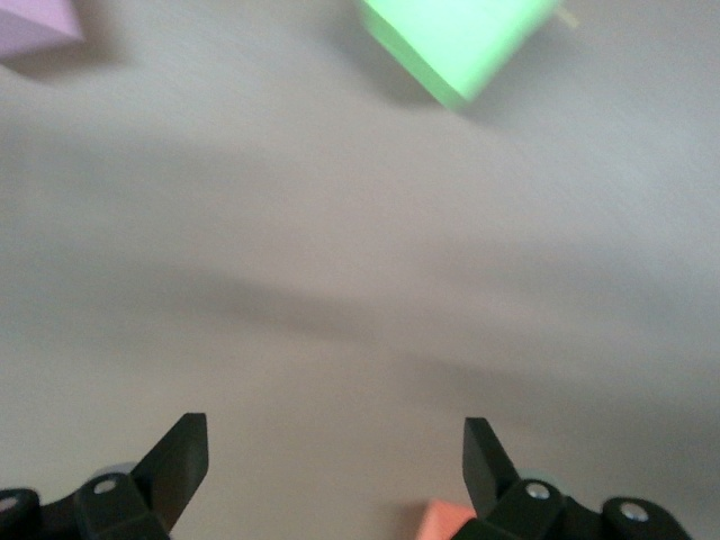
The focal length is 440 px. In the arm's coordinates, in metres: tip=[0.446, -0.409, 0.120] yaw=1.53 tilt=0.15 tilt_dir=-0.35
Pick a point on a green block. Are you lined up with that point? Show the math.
Green block: at (456, 39)
Where the gripper would land: (356, 324)
Offset right in the picture: about 0.051 m
Offset up in the picture: about 0.153 m
Picture right, in the arm's axes = (cos(yaw), sin(yaw)) = (cos(1.53), sin(1.53)) = (0.041, 0.999)
Picture up, in the arm's axes = (-sin(yaw), cos(yaw)) = (-0.999, 0.041)
Move = offset right * picture right + offset up * picture up = 0.051 * (0.041, 0.999) + 0.153 * (-0.999, 0.041) = (-0.151, 0.057) m
Goal = tip + move = (0.446, -0.409) + (-0.151, 0.057) = (0.295, -0.352) m
Distance to move = sqrt((-0.151)^2 + 0.057^2) = 0.161 m
Lined up (within 0.02 m)? 0.161 >= 0.02, so no
